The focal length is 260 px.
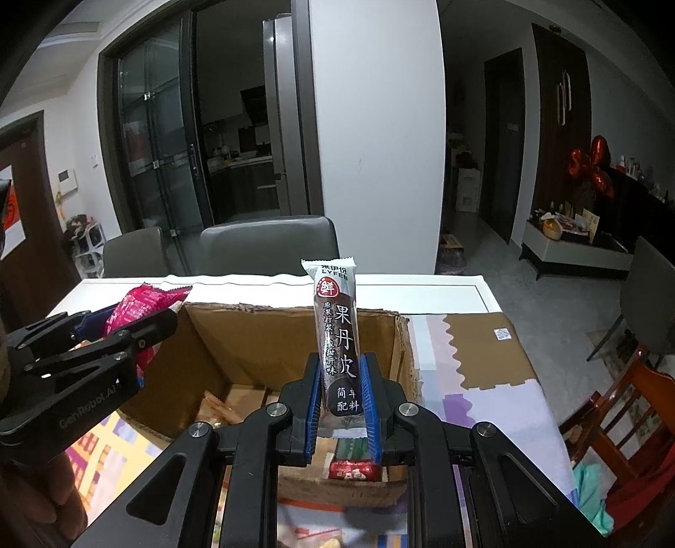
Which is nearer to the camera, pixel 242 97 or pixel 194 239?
pixel 194 239

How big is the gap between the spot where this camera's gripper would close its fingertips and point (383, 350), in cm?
12.9

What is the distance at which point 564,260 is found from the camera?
61.71 inches

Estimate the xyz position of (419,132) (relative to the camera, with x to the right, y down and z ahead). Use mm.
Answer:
(356, -719, 992)

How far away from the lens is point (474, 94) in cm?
231.5

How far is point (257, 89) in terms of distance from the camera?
246.0 cm

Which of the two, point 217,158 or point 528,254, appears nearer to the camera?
point 528,254

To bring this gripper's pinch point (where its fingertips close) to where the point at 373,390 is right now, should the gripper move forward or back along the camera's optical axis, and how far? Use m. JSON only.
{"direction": "back", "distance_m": 0.039}

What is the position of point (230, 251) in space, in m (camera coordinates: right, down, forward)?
(-0.279, -0.097, 0.610)

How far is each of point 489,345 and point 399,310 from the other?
173 mm

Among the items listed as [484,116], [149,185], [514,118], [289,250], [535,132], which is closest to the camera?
[289,250]

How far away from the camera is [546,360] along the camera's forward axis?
43.64 inches

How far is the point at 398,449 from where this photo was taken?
0.07 metres

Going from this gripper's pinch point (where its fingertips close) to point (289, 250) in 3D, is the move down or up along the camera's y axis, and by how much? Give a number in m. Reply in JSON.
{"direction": "up", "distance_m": 0.130}

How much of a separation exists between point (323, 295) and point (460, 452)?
0.10 m

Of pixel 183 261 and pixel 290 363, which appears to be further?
pixel 183 261

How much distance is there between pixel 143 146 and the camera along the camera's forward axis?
1.16 meters

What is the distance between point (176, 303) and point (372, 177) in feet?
3.81

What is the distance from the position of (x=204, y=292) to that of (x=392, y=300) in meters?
0.42

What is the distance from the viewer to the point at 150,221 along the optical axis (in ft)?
4.88

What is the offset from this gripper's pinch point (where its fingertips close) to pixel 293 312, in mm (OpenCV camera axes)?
(-45, -16, 109)

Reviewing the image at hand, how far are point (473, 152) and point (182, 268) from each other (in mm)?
3534

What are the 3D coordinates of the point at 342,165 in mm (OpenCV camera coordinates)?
(6, -587, 1122)

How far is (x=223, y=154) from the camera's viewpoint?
10.170 ft

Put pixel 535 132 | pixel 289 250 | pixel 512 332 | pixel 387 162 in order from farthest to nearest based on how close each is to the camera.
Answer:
pixel 535 132 > pixel 387 162 > pixel 289 250 > pixel 512 332

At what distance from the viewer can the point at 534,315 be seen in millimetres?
1414

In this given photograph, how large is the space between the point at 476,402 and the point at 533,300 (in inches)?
68.99
